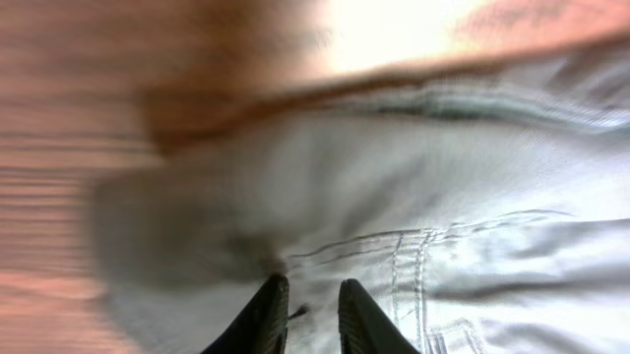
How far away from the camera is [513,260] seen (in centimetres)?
13.0

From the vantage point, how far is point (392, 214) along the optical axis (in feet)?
0.39

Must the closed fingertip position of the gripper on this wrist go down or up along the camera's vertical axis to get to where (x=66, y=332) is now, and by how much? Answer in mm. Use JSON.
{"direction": "down", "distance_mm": 30}

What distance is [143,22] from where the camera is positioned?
86 mm

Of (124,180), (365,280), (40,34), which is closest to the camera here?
(40,34)

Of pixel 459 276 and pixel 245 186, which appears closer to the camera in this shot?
pixel 245 186

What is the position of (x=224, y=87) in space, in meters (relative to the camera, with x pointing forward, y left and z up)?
(0.096, 0.027, 0.027)

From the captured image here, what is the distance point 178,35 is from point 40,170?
0.206 ft

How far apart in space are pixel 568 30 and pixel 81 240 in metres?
0.17

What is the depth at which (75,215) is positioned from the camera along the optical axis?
4.27 inches

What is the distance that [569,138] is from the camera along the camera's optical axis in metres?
0.11

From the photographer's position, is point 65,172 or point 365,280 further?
point 365,280

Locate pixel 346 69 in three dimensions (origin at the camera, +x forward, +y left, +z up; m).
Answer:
(0.097, -0.009, 0.033)

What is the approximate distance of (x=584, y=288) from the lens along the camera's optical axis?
14.0cm

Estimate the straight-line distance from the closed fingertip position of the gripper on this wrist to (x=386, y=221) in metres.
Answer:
0.04

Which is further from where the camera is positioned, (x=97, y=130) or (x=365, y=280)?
(x=365, y=280)

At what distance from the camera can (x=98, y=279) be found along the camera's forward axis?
0.12 metres

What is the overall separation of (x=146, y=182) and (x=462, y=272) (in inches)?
4.92

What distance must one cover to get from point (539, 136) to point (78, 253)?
16.9 centimetres

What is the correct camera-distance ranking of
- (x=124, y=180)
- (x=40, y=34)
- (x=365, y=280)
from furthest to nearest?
1. (x=365, y=280)
2. (x=124, y=180)
3. (x=40, y=34)

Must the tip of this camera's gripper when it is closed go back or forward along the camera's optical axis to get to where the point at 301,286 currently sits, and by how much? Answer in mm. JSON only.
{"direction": "forward", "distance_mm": 34}

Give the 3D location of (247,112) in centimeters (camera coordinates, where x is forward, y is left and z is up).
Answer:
(10.0, 2.1, 2.0)

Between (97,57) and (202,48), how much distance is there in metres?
0.03

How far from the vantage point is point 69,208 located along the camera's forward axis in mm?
107

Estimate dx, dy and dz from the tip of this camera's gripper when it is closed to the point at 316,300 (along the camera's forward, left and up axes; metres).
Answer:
(0.037, -0.001, -0.017)

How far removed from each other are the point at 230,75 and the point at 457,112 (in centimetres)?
7.3

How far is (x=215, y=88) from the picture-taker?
96 mm
